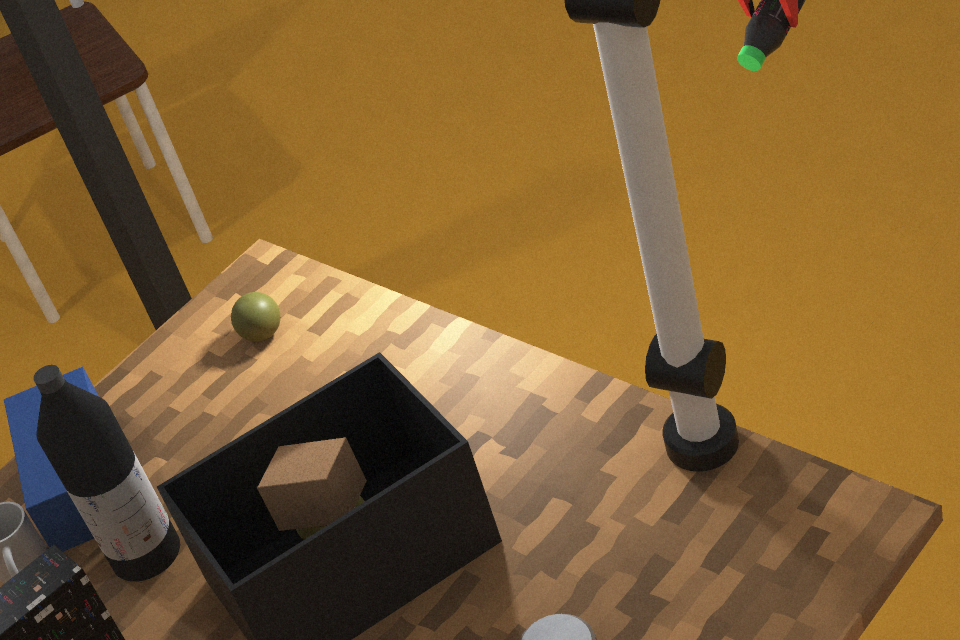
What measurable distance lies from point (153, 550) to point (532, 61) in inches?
89.91

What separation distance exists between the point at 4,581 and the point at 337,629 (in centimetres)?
47.5

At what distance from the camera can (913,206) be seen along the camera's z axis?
3.384 meters

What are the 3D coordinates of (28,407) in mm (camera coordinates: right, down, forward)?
(-582, 113, 2202)

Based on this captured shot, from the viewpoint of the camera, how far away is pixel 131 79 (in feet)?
11.596

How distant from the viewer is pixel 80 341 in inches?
144.86

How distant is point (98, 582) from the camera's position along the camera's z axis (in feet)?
6.790

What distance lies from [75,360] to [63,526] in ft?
5.202

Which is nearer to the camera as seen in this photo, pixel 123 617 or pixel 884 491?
pixel 884 491

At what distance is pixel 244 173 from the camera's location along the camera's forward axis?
400.5 centimetres

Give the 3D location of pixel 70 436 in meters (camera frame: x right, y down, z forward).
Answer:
(-0.456, 0.130, 1.899)

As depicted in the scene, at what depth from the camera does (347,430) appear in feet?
6.645

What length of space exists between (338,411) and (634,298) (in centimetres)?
145.7

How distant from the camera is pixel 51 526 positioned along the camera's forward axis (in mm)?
2091

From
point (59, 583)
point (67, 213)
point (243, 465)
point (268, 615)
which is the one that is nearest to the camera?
point (59, 583)

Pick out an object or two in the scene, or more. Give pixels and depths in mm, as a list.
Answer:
- bottle (764,33): 1963 mm

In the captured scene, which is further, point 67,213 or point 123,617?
point 67,213

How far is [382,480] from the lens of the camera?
2082 millimetres
